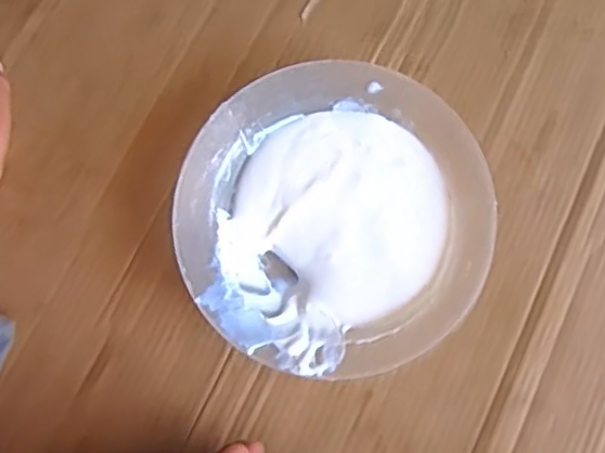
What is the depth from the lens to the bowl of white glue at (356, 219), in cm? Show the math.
Edges: (170, 219), (496, 219)
Actual size parallel to the image plane: about 23.8 cm
Apparent size = 496 - 170 = 326 px
Focal length: about 690 px
Depth = focal length * actual size / apparent size = 690 * 23.8 / 326 = 50.4 cm
